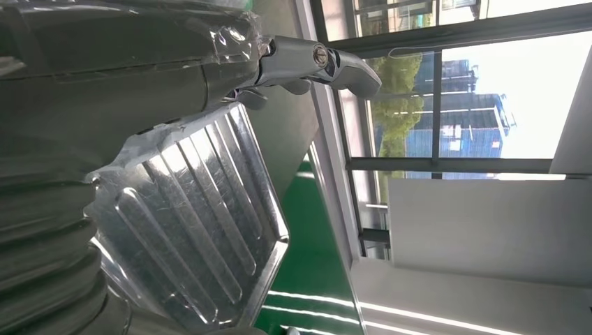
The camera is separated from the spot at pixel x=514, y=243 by 2.69 m.
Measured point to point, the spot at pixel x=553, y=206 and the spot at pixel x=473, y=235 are 0.65 m apart.
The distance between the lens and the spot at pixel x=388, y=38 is 2.39 m.
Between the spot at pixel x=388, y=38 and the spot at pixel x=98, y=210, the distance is 2.57 m.
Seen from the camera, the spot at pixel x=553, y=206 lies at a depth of 2.44 m.
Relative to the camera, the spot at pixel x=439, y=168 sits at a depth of 2.73 m.
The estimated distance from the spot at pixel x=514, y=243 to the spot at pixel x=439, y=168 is 0.94 m.
